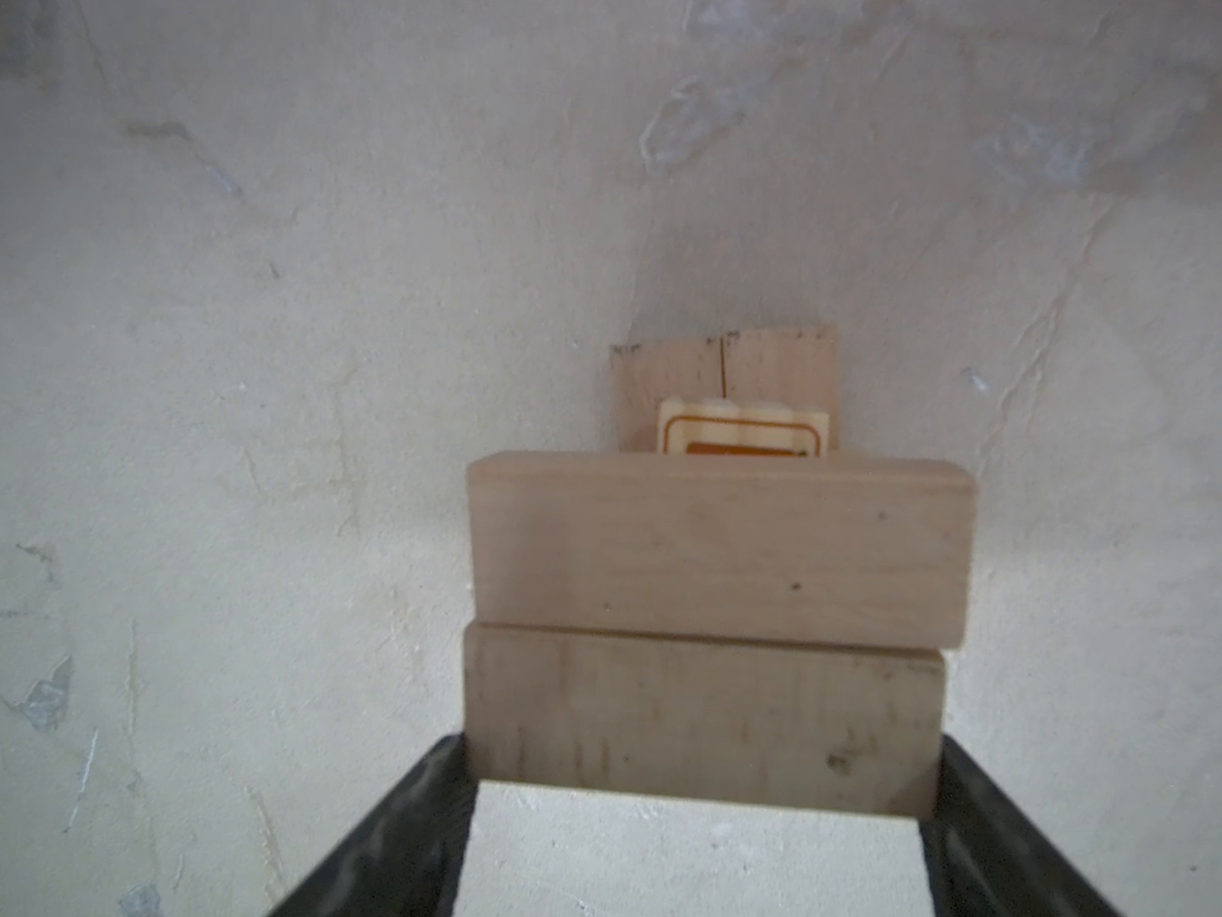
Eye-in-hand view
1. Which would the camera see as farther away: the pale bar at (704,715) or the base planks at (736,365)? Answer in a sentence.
Comparing the pale bar at (704,715) with the base planks at (736,365), the object at greater depth is the base planks.
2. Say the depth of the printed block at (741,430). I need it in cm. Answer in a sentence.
The camera is separated from the printed block at (741,430) by 9.5 cm.
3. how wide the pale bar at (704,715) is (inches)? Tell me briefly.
The pale bar at (704,715) has a width of 1.0 in.
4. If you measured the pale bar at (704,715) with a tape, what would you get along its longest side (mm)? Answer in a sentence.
The span of the pale bar at (704,715) along its longest direction is 73 mm.
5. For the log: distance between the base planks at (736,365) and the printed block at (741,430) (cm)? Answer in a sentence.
As the crow flies, the base planks at (736,365) to the printed block at (741,430) is 3.1 cm.
